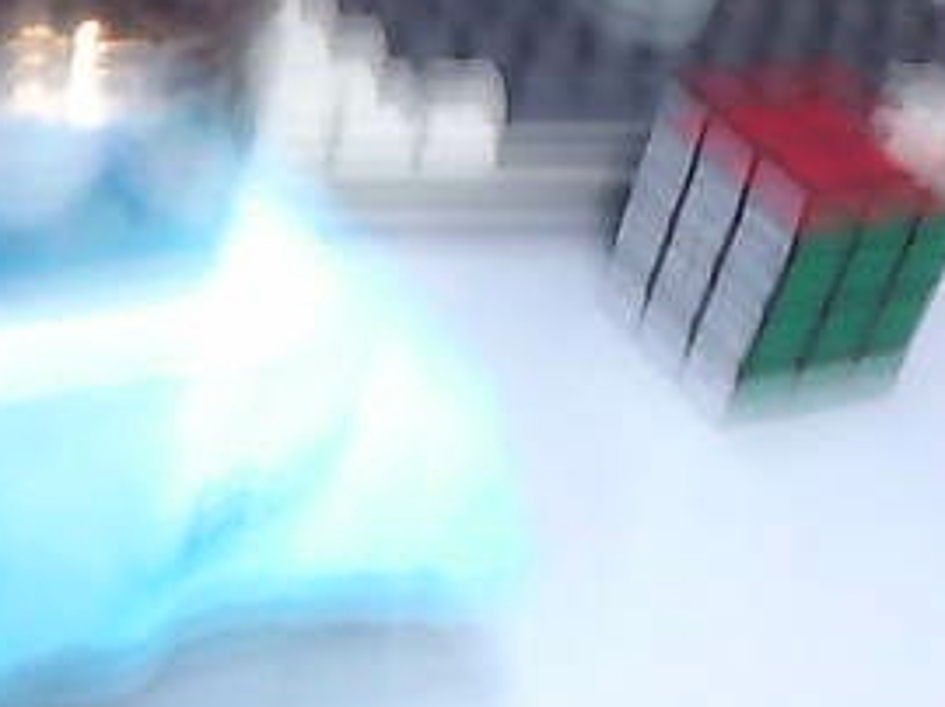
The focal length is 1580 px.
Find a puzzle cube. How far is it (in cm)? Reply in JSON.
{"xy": [778, 253], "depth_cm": 35.7}
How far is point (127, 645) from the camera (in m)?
0.248
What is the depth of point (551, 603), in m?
0.312
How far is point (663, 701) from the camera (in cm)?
29.6
